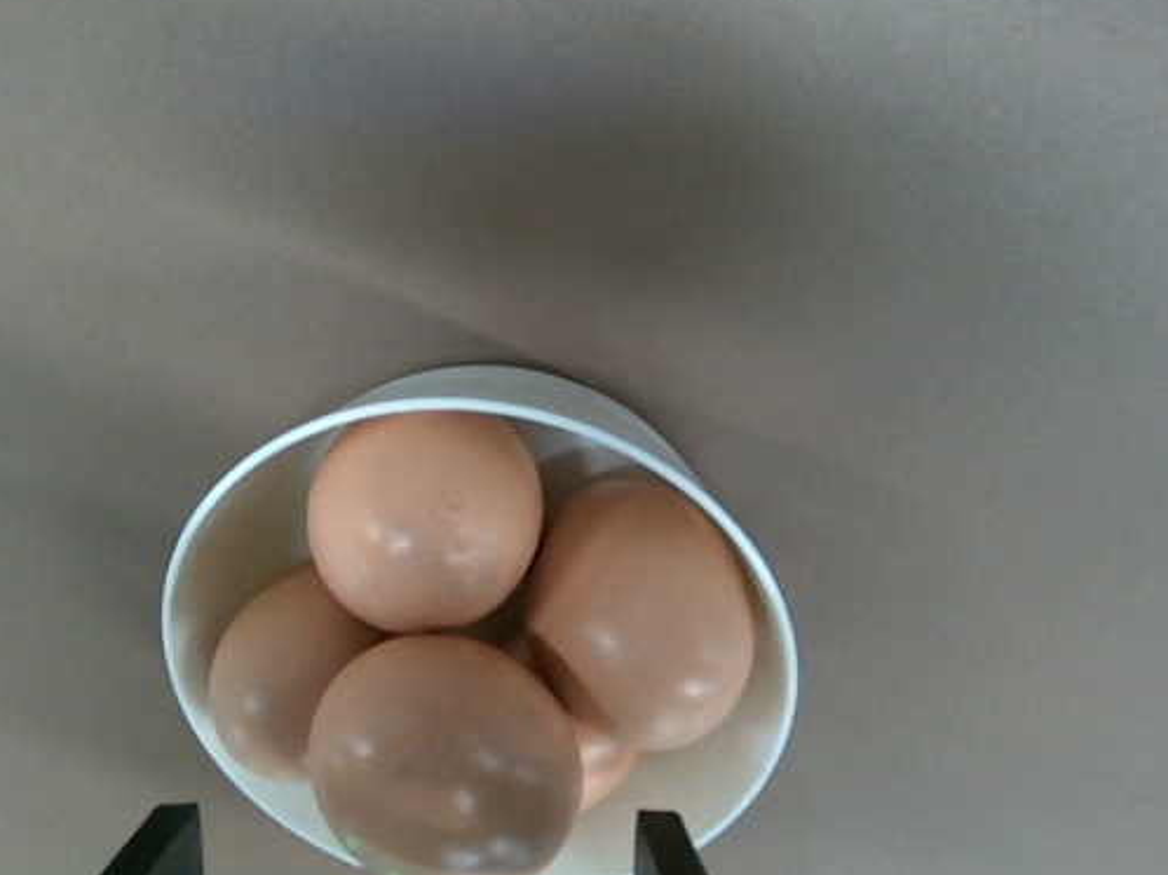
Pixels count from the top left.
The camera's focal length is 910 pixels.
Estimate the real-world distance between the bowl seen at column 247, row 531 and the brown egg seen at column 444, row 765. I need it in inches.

~2.8in.

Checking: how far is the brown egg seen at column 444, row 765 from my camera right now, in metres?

~0.141m.

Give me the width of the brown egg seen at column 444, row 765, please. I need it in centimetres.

~4.7cm.

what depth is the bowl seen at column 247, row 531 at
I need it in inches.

~7.2in.

